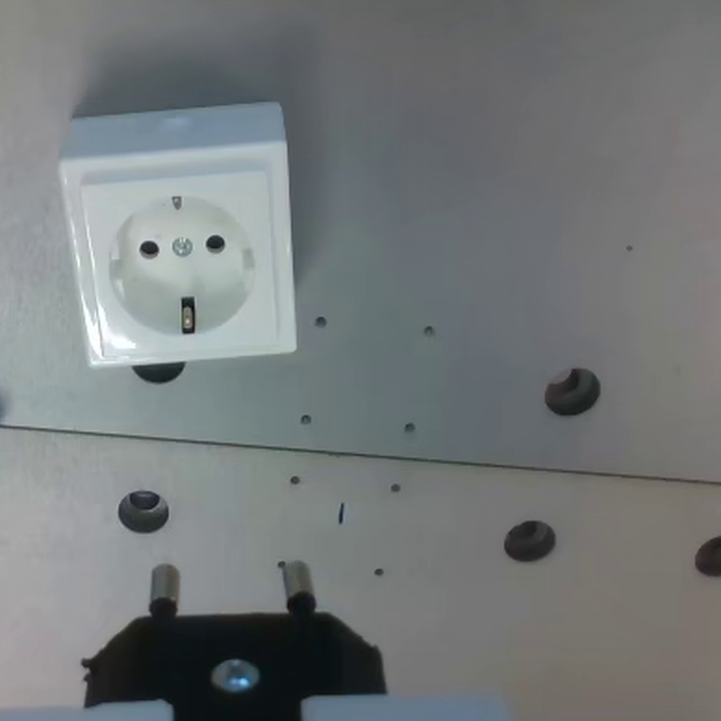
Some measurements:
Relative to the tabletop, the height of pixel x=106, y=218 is 2.0 in.
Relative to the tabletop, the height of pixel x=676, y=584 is 0.0 in.
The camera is 13.1 in above the tabletop.
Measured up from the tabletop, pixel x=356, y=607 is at 0.0 in.
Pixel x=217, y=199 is 2.0 in above the tabletop.
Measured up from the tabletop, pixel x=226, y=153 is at 1.8 in.
